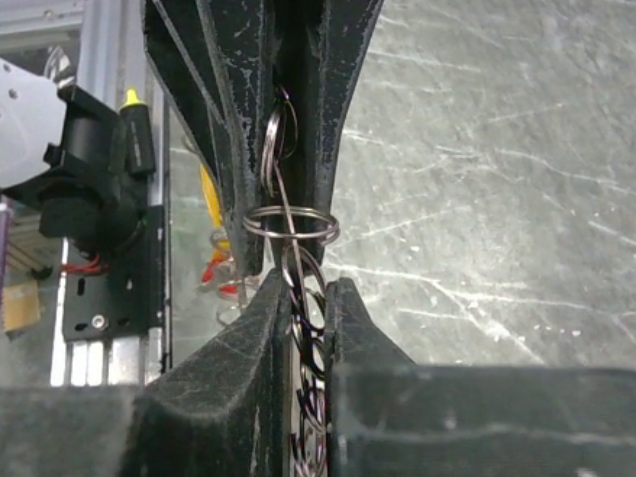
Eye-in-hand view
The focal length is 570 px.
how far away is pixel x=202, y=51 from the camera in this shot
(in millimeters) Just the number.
147
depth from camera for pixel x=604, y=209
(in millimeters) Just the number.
489
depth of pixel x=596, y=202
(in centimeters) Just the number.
49.3
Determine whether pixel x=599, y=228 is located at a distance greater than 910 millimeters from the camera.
No.
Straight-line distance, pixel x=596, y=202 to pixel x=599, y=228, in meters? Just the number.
0.026
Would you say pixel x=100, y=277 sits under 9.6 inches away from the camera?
No.
